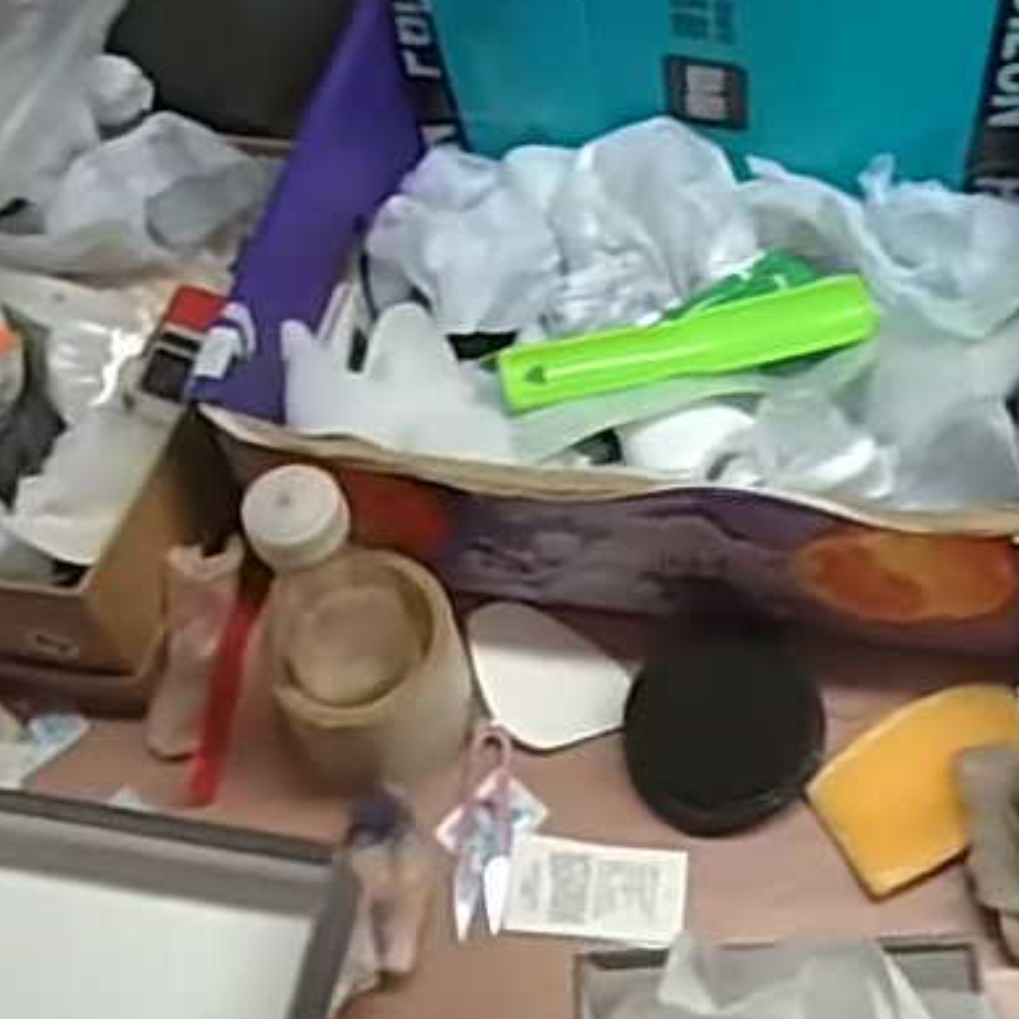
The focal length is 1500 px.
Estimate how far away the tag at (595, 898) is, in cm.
69.0
